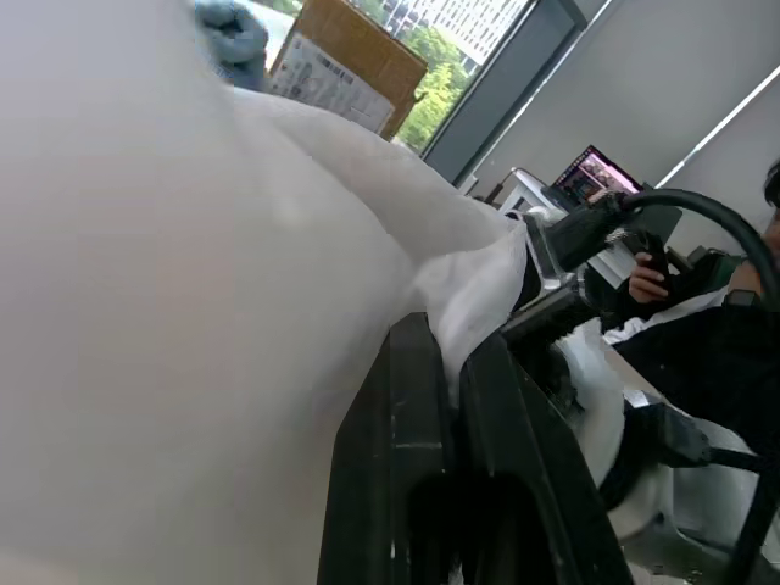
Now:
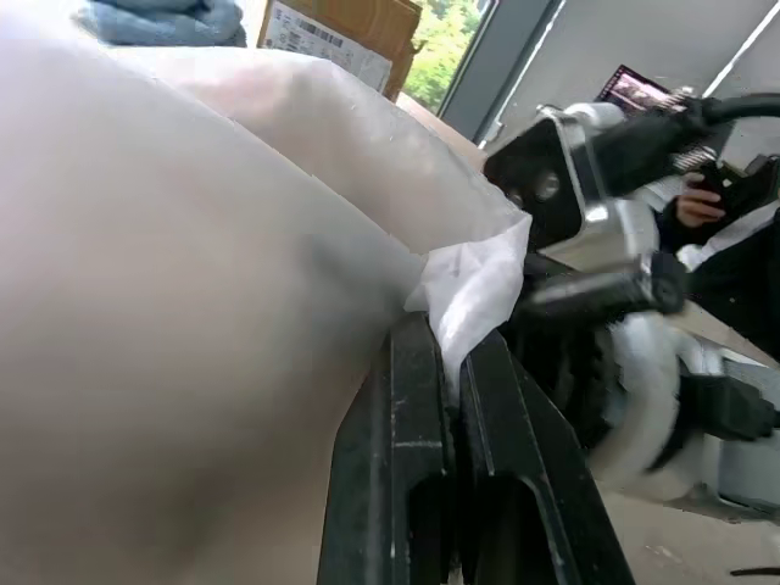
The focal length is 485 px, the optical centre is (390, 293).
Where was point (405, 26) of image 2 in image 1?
[411, 77]
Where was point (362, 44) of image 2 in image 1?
[371, 85]
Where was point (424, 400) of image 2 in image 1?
on the gripper
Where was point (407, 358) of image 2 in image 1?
on the gripper
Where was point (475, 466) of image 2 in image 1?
on the gripper
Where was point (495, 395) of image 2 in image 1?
on the gripper
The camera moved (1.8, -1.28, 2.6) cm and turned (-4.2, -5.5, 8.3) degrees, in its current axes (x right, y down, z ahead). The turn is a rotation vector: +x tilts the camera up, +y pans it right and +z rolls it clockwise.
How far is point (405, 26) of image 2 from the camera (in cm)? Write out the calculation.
In image 1: (411, 77)
Lens distortion: small
Corrected for the turn = (411, 77) rotated by (4.2, 5.5, -8.3) degrees = (424, 27)
Parallax in x = 424 - 405 = 19 px
Pixels from centre = 424 - 390 = 34 px
Depth = (focal length * move right - pixels from centre * move ahead) / parallax = (485 * 1.8 - 34 * 2.6) / 19 = (873 - 88.4) / 19 = 784.6 / 19 = 41.3 cm
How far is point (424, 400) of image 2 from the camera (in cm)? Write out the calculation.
In image 1: it moves with the camera, so can't triangulate
Estimated depth ~ 6.4 cm
